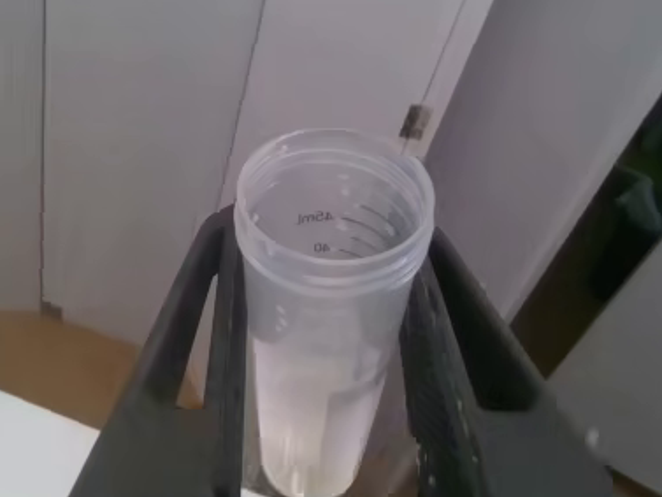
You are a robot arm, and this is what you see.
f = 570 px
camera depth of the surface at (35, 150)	45 inches.
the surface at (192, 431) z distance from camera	3 inches.
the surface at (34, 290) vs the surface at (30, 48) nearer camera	The surface at (30, 48).
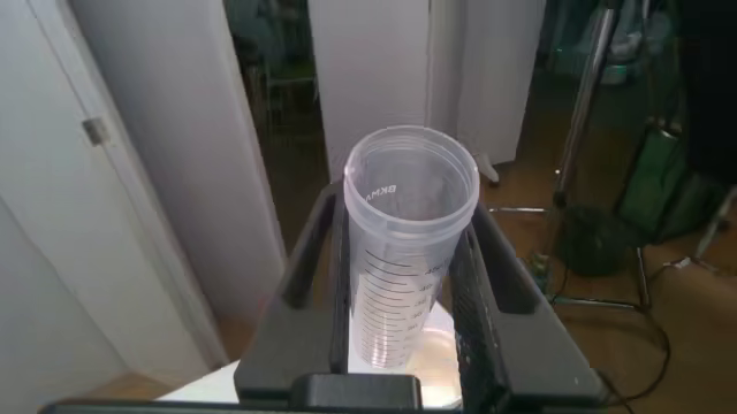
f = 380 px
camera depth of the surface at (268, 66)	110 inches.
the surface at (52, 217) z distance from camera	33 inches.
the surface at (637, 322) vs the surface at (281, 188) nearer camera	The surface at (637, 322).
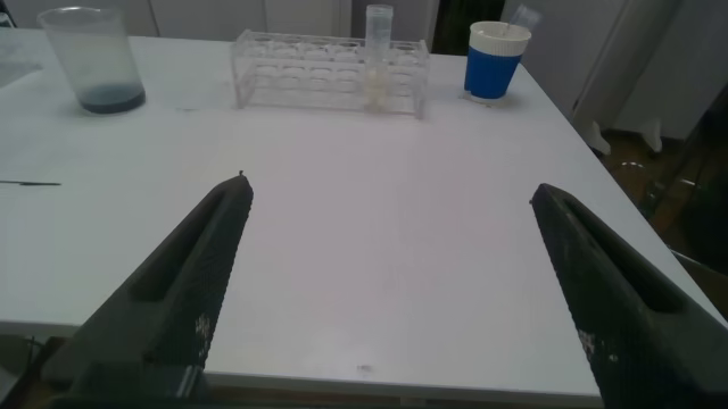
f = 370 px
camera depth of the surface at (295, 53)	18 inches.
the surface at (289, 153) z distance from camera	16 inches.
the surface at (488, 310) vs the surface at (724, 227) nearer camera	The surface at (488, 310).
